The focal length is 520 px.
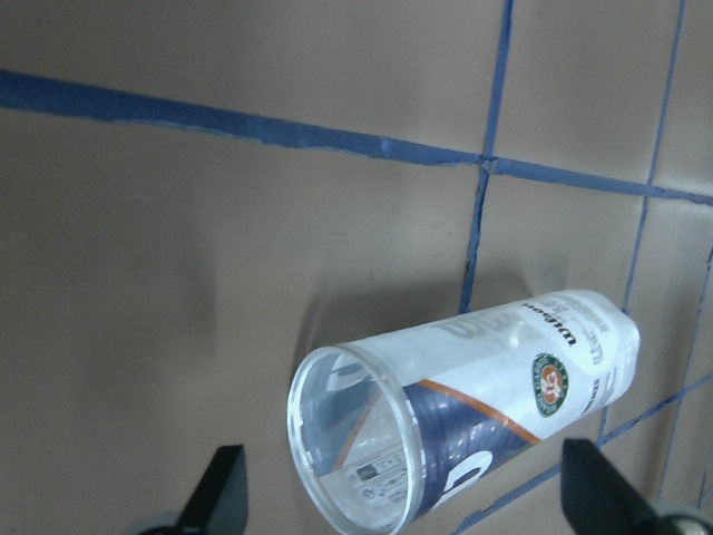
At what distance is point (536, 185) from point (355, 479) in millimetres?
213

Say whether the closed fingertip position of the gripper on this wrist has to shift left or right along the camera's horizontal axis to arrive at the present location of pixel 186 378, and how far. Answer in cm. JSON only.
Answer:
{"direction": "left", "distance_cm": 7.8}

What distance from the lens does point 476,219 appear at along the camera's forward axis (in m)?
0.293

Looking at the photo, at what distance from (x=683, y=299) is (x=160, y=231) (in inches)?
22.84

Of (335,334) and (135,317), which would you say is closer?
(135,317)

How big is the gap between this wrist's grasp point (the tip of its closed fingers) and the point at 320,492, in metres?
0.073

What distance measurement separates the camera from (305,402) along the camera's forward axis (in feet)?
0.722

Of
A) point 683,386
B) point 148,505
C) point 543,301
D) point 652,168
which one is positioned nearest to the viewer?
point 148,505

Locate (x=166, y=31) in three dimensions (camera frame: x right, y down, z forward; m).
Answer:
(-0.063, -0.076, 0.166)

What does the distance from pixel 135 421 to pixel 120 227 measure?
70mm

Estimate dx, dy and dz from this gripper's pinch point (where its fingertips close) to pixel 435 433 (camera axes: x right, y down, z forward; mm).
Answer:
(14, 1, 22)

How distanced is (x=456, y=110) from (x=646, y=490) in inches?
23.04

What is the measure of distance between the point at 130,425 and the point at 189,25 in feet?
0.458

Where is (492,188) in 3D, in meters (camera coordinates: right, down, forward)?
(0.076, -0.045, 0.298)

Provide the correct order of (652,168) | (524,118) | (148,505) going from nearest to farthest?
1. (148,505)
2. (524,118)
3. (652,168)

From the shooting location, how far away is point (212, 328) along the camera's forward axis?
0.648ft

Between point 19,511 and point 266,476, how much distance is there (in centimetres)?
9.5

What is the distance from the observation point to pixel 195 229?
7.30 inches

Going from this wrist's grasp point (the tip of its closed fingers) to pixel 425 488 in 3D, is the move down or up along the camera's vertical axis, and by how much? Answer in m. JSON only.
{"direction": "down", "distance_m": 0.019}

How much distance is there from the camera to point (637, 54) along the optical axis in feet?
1.259

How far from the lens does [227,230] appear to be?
194mm

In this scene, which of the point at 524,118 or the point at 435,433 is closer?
the point at 435,433

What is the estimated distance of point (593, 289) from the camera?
1.352ft

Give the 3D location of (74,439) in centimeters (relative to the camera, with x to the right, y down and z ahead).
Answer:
(-9.6, 5.8, 17.2)

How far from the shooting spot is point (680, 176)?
1.610ft

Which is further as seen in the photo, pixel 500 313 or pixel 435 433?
pixel 500 313

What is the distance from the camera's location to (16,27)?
141 mm
